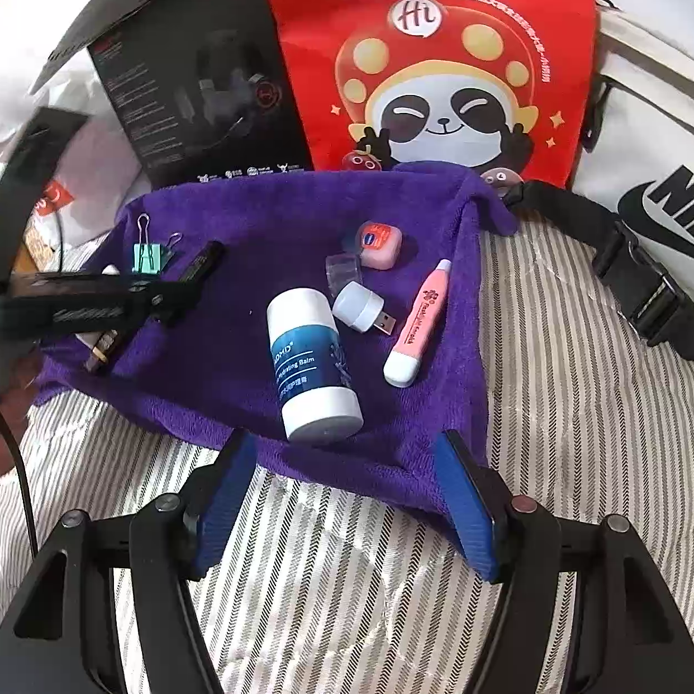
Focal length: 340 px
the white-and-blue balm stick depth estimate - 6 inches
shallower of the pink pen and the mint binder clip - the pink pen
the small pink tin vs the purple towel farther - the purple towel
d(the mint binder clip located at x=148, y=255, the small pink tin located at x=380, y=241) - 8 inches
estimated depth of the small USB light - 7 inches
